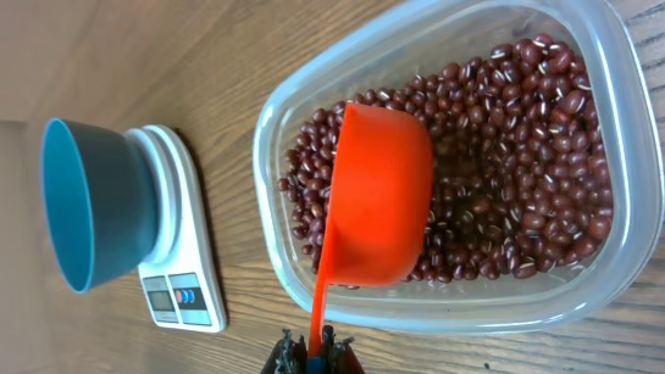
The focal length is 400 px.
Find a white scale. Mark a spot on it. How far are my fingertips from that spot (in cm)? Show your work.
Where the fingertips would meet: pixel (324, 362), depth: about 9.5 cm
White scale: pixel (177, 273), depth: about 40.5 cm
Ahead = object depth - fingertip depth = 40.5 - 9.5 = 31.0 cm
Right of the fingertips: about -15.1 cm
Down from the fingertips: about 2.3 cm
Total distance = sqrt(ahead^2 + right^2 + down^2) = sqrt(31.0^2 + (-15.1)^2 + 2.3^2) = 34.6 cm
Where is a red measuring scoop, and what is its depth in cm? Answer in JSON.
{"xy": [383, 166], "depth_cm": 12.3}
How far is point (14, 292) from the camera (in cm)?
96.0
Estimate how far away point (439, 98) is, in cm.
17.9
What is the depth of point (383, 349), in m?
0.256
